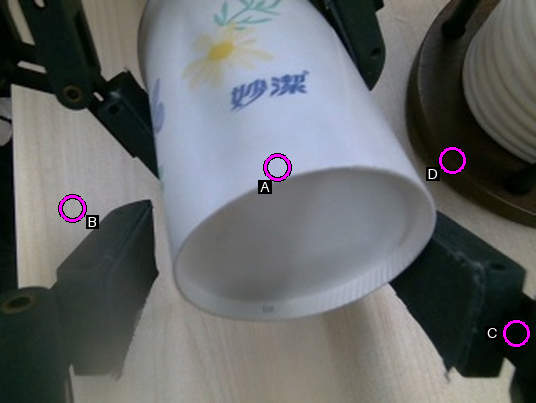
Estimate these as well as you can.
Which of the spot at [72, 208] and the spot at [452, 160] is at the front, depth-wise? the spot at [452, 160]
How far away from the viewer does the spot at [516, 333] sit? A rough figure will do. approximately 8 centimeters
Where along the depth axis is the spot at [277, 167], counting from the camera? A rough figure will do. approximately 5 centimeters
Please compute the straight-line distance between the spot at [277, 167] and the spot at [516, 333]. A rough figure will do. approximately 6 centimeters
